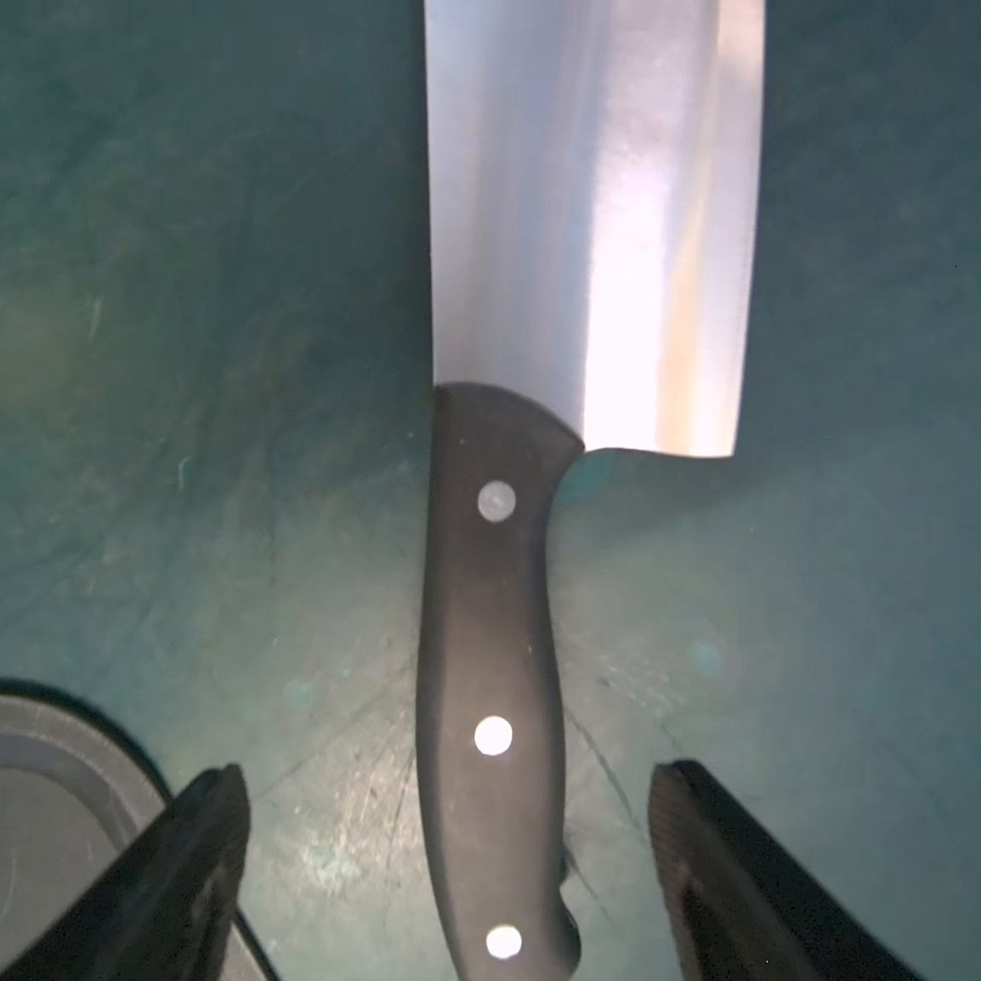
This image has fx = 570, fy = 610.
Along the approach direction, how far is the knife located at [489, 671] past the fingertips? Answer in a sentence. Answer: In the pointing direction, the distance still to close between the jaws and the knife located at [489, 671] is 29 millimeters.
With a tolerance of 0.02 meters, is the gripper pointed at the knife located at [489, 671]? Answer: yes
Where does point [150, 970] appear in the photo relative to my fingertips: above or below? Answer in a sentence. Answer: Point [150, 970] appears below the fingertips in the photo.
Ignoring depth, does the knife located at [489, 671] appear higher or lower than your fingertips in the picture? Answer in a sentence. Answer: In the picture, the knife located at [489, 671] appears higher than the fingertips.
